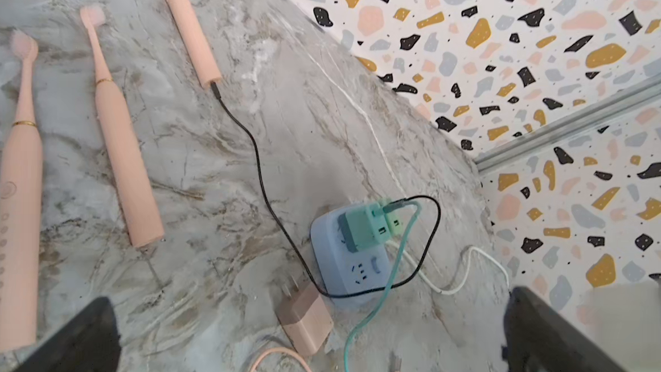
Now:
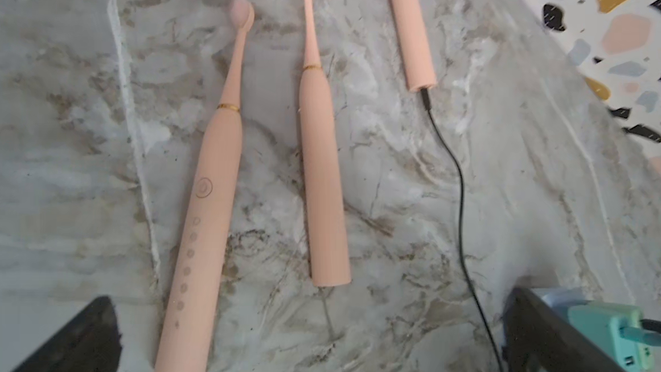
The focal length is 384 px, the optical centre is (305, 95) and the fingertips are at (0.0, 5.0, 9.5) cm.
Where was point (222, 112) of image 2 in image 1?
[17, 128]
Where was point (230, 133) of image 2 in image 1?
[28, 144]
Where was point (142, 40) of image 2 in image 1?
out of view
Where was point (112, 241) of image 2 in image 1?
out of view
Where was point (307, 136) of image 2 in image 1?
[108, 137]
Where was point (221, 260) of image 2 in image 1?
[36, 246]
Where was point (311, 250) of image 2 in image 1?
[128, 224]
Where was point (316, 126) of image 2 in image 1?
[113, 126]
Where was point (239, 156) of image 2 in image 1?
[41, 162]
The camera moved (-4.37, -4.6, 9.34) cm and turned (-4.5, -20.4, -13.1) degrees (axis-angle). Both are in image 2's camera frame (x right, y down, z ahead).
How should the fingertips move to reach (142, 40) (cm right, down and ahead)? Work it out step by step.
Same point in image 1: out of view, so can't triangulate
Estimated depth ≈ 23.1 cm
Right of the camera ≈ -9.8 cm
Down from the camera ≈ -3.1 cm
From the fingertips = (right, down, depth) - fingertips = (-9.8, -3.1, 23.1) - (0.0, 5.0, 9.5) = (-9.8, -8.1, 13.6) cm
Would closing now pinch that exact spot? no
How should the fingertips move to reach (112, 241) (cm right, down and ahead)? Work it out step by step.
Same point in image 1: out of view, so can't triangulate
Estimated depth ≈ 19.7 cm
Right of the camera ≈ -9.9 cm
Down from the camera ≈ 7.0 cm
From the fingertips = (right, down, depth) - fingertips = (-9.9, 7.0, 19.7) - (0.0, 5.0, 9.5) = (-9.9, 2.0, 10.2) cm
Would closing now pinch that exact spot? no
